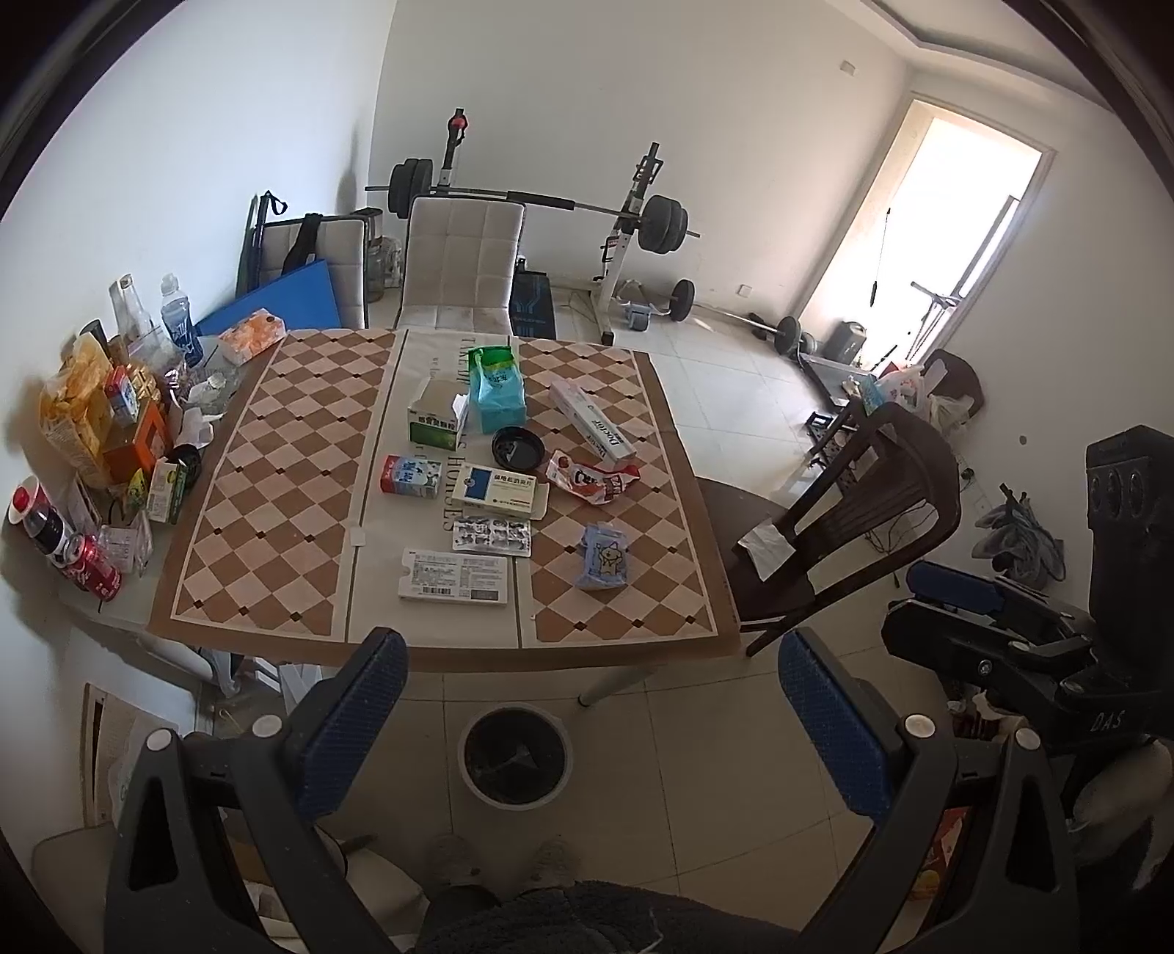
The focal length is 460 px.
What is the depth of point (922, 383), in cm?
156.9
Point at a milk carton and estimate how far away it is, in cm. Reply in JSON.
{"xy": [409, 477], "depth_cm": 60.8}
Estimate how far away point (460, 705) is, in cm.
107.9
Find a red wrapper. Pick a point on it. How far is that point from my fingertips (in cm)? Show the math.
Where the fingertips would meet: pixel (591, 622), depth ≈ 13.1 cm
Red wrapper: pixel (591, 479), depth ≈ 72.6 cm
Forward = object depth - fingertip depth = 72.6 - 13.1 = 59.5 cm
Right of the fingertips ≈ -0.2 cm
Down from the fingertips ≈ -7.3 cm
Straight-line distance = √(forward² + right² + down²) = √(59.5² + (-0.2)² + (-7.3)²) = 59.9 cm
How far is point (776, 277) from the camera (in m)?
2.367
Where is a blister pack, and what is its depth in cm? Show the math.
Position in the image: (491, 533)
Edge pixels: (451, 532), (531, 540)
Size in pixels = √((531 - 451)² + (540 - 532)²) = 80 px
Physical size ≈ 11.0 cm
Distance from the camera = focal length · physical size / size in pixels = 460 · 11.0 / 80 = 63.2 cm
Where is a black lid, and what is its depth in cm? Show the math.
Position in the image: (518, 447)
Edge pixels: (492, 441), (545, 459)
Size in pixels = √((545 - 492)² + (459 - 441)²) = 56 px
Physical size ≈ 9.0 cm
Distance from the camera = focal length · physical size / size in pixels = 460 · 9.0 / 56 = 73.9 cm
